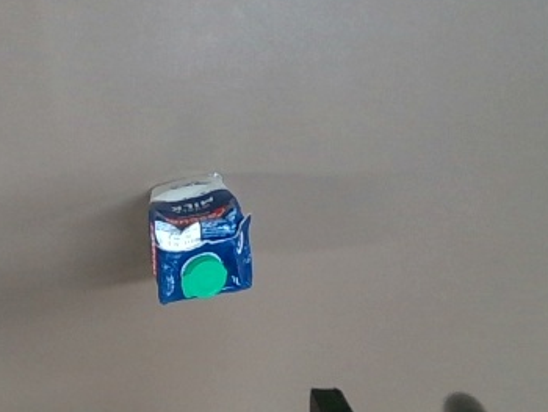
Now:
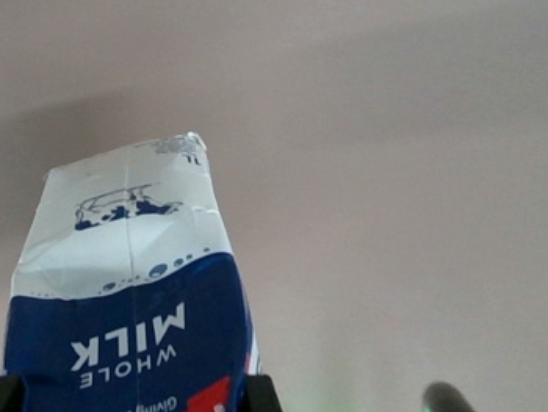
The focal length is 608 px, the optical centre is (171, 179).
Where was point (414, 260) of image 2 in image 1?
[355, 370]
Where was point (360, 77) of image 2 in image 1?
[309, 225]
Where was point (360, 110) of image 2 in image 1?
[310, 248]
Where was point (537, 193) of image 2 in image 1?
[438, 318]
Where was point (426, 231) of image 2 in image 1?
[362, 345]
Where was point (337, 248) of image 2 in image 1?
[297, 357]
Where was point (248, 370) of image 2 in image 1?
on the gripper
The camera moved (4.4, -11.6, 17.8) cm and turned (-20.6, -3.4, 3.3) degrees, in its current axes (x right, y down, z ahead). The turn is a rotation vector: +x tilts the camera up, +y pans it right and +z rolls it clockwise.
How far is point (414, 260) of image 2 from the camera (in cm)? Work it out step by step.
Match in image 1: (355, 370)
Lens distortion: small
With the camera's turn undone = (355, 370) rotated by (20.6, 3.4, -3.3) degrees = (391, 135)
Disparity in y = 135 − 260 = -125 px
Pixels from centre = 135 − 179 = -44 px
Depth = (focal length × move down − pixels from centre × move ahead) ÷ disparity = (608 × (-11.6) − (-44) × 17.8) ÷ (-125) = (-7052.8 − (-783.2)) ÷ (-125) = -6269.6 ÷ (-125) = 50.2 cm
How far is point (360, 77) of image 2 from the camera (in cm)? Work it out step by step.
Match in image 1: (309, 225)
Lens distortion: small
With the camera's turn undone = (309, 225) rotated by (20.6, 3.4, -3.3) degrees = (350, -9)
Disparity in y = -9 − 77 = -86 px
Pixels from centre = -9 − 179 = -188 px
Depth = (focal length × move down − pixels from centre × move ahead) ÷ disparity = (608 × (-11.6) − (-188) × 17.8) ÷ (-86) = (-7052.8 − (-3346.4)) ÷ (-86) = -3706.4 ÷ (-86) = 43.1 cm
